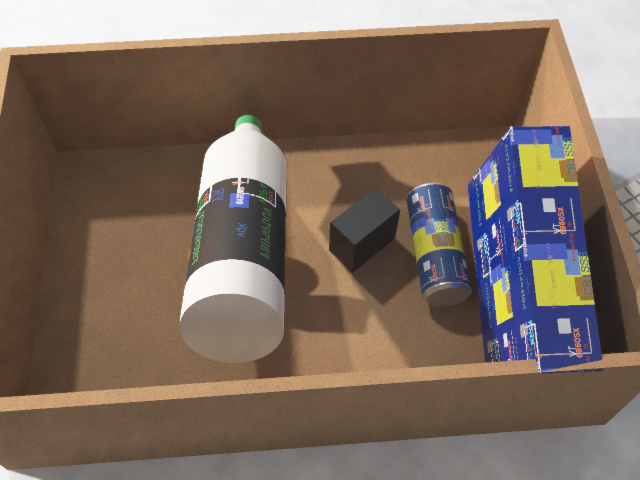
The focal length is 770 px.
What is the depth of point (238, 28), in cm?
106.2
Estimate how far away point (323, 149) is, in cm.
95.3
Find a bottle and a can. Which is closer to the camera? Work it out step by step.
Bottle: pixel (238, 250), depth ≈ 65.8 cm
Can: pixel (438, 245), depth ≈ 82.2 cm
Comparison: 65.8 < 82.2
Closer to the camera: bottle
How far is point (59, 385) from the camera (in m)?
0.795
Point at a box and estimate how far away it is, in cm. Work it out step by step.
Location: (533, 253)
Endpoints: (520, 127), (544, 372)
Apparent size = √((544 − 520)² + (372 − 127)²) = 246 px
Actual size ≈ 21.7 cm
Distance = focal length × actual size ÷ apparent size = 770 × 21.7 ÷ 246 = 67.9 cm
